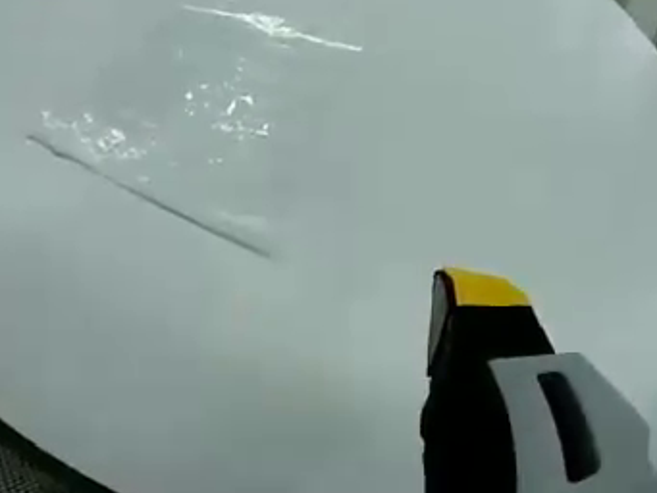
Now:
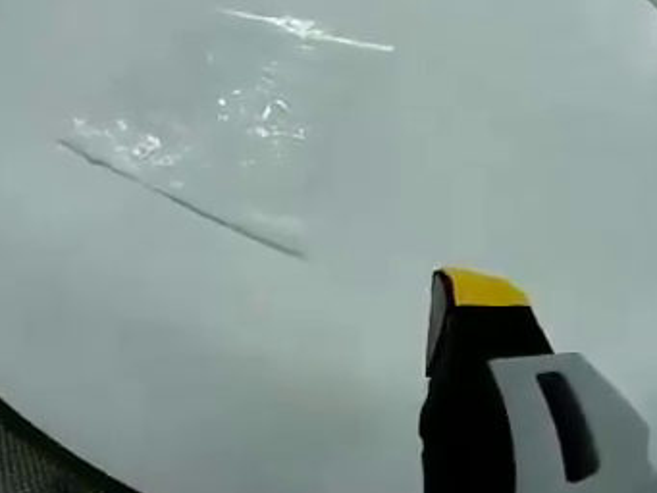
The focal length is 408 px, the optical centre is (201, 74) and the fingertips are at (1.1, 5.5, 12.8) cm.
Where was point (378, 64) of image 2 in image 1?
[353, 64]
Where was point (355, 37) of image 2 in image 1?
[327, 36]
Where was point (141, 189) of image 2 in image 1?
[106, 183]
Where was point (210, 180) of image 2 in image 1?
[176, 176]
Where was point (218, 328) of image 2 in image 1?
[187, 326]
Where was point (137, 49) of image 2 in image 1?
[107, 42]
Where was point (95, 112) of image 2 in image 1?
[62, 105]
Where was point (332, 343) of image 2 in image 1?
[306, 345]
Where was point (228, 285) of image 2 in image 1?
[195, 283]
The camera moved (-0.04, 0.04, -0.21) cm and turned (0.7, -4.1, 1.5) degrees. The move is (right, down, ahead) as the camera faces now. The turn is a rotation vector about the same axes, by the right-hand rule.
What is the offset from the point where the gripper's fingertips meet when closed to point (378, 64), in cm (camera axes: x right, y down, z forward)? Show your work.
Match in image 1: (353, 64)
Lens distortion: small
Without the rotation = (353, 64) rotated by (-0.7, 4.1, -1.5) degrees = (387, 64)
Shift in x = 387 - 378 = 9 px, too small to triangulate
Depth by eye ≈ 30.1 cm
Right of the camera ≈ 14.0 cm
Down from the camera ≈ -0.8 cm
From the fingertips = (right, down, depth) - fingertips = (14.0, -0.8, 30.1) - (1.1, 5.5, 12.8) = (12.9, -6.3, 17.3) cm
Between the fingers? no
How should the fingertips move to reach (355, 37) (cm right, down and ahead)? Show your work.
Match in image 1: (327, 36)
Lens distortion: small
Without the rotation = (327, 36) rotated by (-0.7, 4.1, -1.5) degrees = (359, 36)
Shift in x = 359 - 355 = 4 px, too small to triangulate
Depth by eye ≈ 33.6 cm
Right of the camera ≈ 13.4 cm
Down from the camera ≈ -3.2 cm
From the fingertips = (right, down, depth) - fingertips = (13.4, -3.2, 33.6) - (1.1, 5.5, 12.8) = (12.3, -8.7, 20.8) cm
Between the fingers? no
